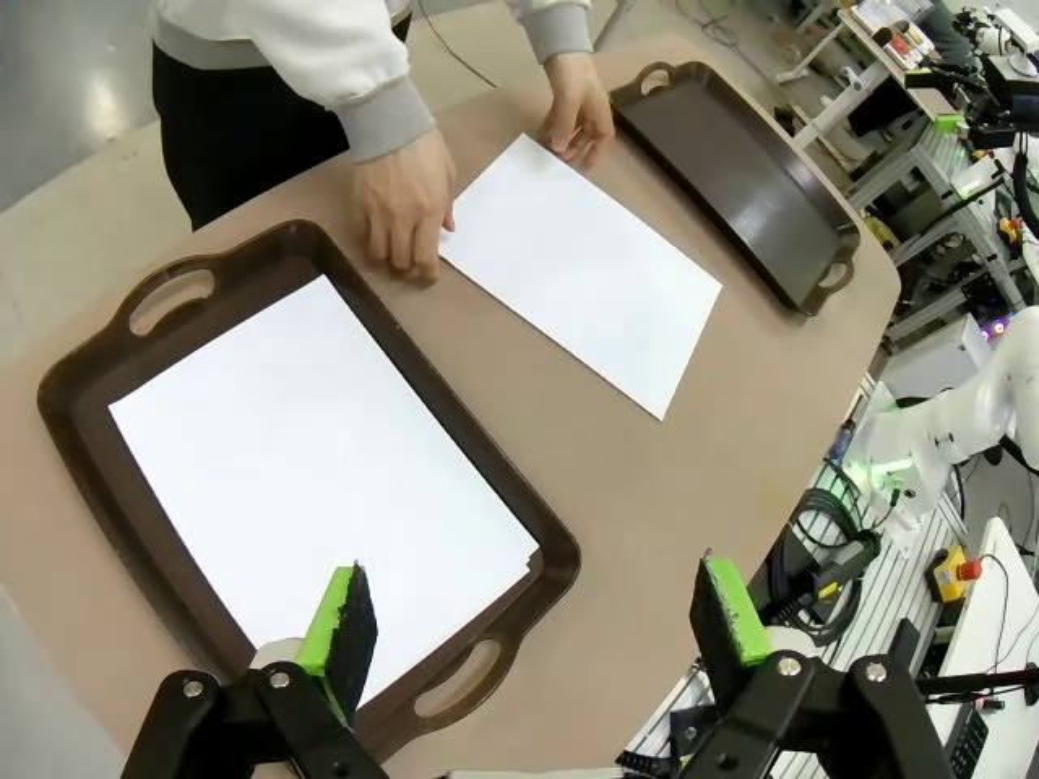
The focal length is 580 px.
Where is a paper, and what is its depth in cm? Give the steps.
Position in the image: (546, 242)
Opposite edges: (471, 186), (692, 351)
Size in the image = √((692 − 471)² + (351 − 186)²) = 276 px
Real size ≈ 29.7 cm
Depth = focal length × real size ÷ size in the image = 580 × 29.7 ÷ 276 = 62.4 cm
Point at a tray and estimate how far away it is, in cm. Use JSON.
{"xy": [716, 146], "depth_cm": 77.2}
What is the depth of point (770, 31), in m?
3.277
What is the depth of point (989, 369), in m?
0.706
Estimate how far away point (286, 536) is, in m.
0.411
